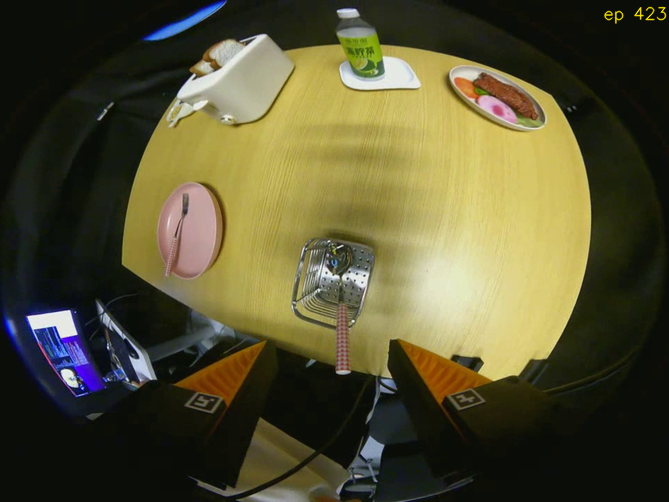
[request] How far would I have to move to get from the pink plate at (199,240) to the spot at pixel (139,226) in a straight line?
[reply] 27.9 cm
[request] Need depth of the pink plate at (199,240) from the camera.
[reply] 37.7 cm
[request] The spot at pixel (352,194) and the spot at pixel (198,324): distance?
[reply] 147.7 cm
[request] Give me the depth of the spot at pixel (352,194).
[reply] 31.8 cm
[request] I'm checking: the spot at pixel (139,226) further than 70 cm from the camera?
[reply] no
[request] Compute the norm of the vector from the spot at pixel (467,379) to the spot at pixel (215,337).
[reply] 165.6 cm
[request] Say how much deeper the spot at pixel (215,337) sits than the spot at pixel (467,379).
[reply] 125.0 cm
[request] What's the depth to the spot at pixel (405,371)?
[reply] 10.4 cm
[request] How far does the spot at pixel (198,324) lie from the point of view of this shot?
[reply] 125.7 cm
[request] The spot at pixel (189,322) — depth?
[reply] 124.4 cm
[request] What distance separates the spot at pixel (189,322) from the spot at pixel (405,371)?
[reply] 159.5 cm
